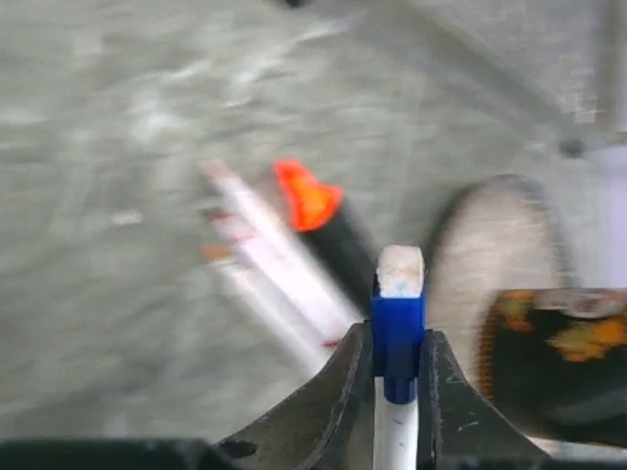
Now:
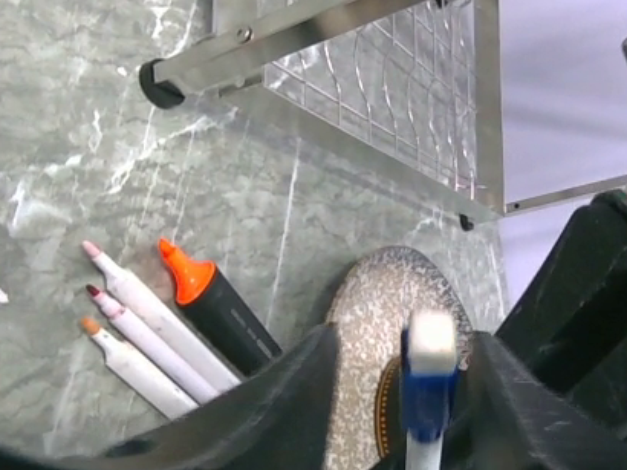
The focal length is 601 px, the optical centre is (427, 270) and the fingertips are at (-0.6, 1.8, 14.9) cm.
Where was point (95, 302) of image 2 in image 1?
[217, 226]
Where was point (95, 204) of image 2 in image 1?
[219, 117]
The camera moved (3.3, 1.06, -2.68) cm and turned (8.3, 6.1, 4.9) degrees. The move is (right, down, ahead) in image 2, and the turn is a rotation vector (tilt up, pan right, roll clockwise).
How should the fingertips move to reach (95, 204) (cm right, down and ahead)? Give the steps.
Same point in image 1: (219, 117)
Lens distortion: small
With the camera's turn undone = (219, 117) rotated by (-8.3, -6.1, -4.9) degrees = (141, 224)
Parallax in x = 141 - 95 = 46 px
Pixels from centre = 141 - 427 = -286 px
Depth = (focal length * move right - pixels from centre * move ahead) / parallax = (601 * 3.3 - (-286) * (-2.68)) / 46 = (1983.3 - 766.48) / 46 = 1216.82 / 46 = 26.5 cm
Right of the camera: about -14.8 cm
Down from the camera: about -2.9 cm
Offset = (right, down, depth) - fingertips = (-14.8, -2.9, 26.5) - (-0.6, 1.8, 14.9) = (-14.2, -4.7, 11.6) cm
Between the fingers? no
